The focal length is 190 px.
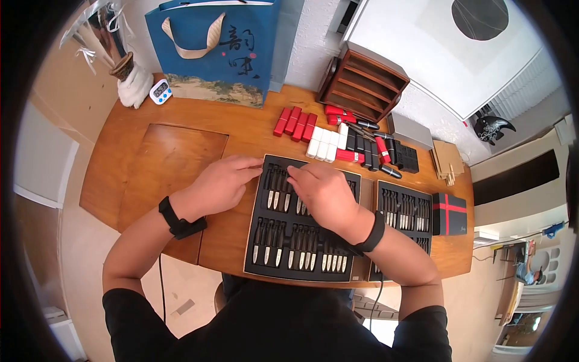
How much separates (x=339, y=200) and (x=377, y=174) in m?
0.244

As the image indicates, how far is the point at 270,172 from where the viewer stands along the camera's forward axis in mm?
381

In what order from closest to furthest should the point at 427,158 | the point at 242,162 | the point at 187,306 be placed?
the point at 242,162
the point at 427,158
the point at 187,306

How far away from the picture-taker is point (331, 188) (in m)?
0.251

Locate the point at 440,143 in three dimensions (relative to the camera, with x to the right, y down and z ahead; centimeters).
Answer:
(52.2, -16.0, 52.1)

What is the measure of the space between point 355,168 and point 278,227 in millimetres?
232

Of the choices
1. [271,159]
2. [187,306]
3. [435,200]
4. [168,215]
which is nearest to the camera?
[168,215]

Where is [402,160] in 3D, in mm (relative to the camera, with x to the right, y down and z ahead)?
(290, -72, 458)

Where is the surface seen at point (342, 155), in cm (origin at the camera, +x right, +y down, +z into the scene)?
(10.2, -7.4, 42.0)

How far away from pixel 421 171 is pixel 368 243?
1.260 feet

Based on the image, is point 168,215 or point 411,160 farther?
point 411,160

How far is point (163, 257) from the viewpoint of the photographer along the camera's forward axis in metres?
0.896

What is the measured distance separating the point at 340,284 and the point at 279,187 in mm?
246

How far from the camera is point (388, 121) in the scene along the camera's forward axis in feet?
1.667

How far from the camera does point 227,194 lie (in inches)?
11.14

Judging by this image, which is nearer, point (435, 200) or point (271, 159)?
point (271, 159)

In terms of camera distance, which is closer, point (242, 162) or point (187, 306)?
point (242, 162)

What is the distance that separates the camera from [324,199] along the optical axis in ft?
0.824

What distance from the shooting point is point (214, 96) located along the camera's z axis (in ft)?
1.283

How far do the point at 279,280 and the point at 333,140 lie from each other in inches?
13.05

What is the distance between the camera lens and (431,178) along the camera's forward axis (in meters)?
0.501

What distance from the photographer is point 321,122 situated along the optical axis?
0.458m

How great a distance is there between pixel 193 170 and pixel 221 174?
0.137m
